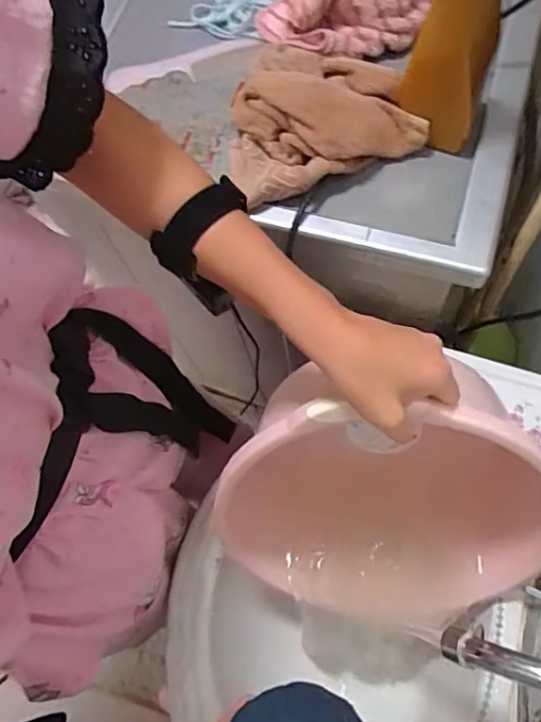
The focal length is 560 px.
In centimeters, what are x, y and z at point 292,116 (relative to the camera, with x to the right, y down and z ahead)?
(2.5, -26.4, 60.2)

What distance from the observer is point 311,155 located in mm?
604

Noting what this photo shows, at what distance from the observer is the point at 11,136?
298mm

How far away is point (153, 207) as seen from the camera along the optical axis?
0.37 m

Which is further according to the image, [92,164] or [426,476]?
[426,476]

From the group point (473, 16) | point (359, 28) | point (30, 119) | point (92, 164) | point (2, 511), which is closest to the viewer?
point (30, 119)

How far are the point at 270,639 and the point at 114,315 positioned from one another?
1.343ft

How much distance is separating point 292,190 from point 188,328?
15.05 inches

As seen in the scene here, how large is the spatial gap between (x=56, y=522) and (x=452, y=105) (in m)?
0.56

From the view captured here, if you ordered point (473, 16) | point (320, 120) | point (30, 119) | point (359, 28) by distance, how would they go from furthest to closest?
point (359, 28) → point (320, 120) → point (473, 16) → point (30, 119)

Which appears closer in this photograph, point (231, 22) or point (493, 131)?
point (493, 131)

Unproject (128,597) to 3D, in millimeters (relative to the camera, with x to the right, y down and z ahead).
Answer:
(-116, 194, 475)

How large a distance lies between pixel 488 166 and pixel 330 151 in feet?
0.58

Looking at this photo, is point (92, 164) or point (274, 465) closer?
point (92, 164)

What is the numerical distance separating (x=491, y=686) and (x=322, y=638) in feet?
0.59

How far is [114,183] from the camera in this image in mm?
371

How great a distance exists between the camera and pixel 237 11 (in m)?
0.72

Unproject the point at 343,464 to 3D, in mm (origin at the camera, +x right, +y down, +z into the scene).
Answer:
(89, 124, 681)

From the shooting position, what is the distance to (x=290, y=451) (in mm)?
694

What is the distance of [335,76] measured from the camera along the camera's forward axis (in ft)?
2.06

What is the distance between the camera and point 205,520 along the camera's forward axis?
2.103 ft

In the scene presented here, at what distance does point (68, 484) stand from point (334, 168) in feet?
1.33

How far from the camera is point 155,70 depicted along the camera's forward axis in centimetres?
70.8
